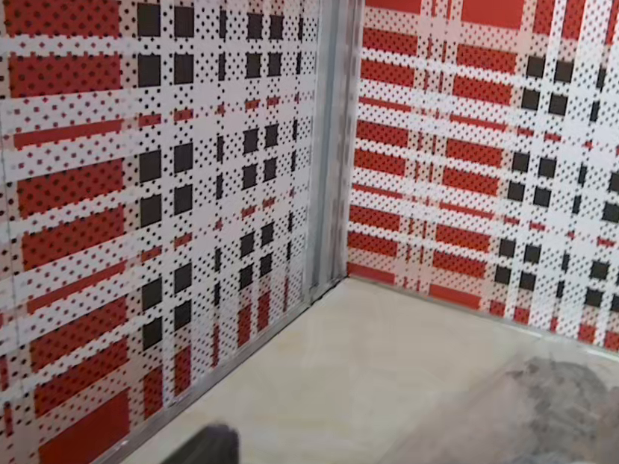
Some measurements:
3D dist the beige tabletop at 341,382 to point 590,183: 12 in
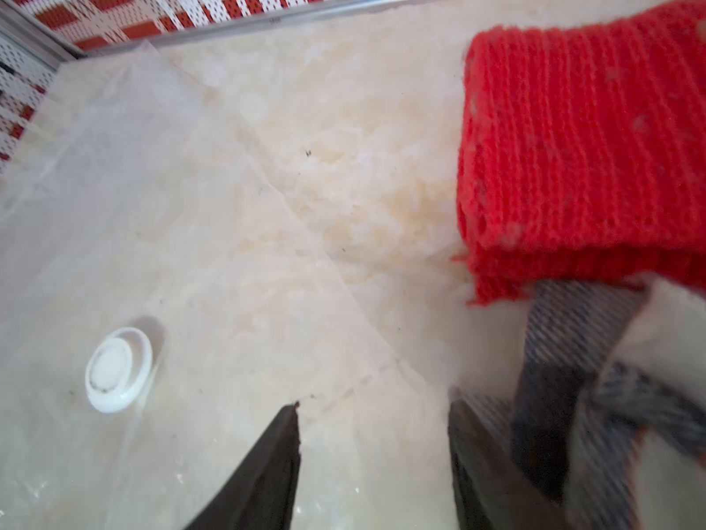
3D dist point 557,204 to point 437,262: 3 in
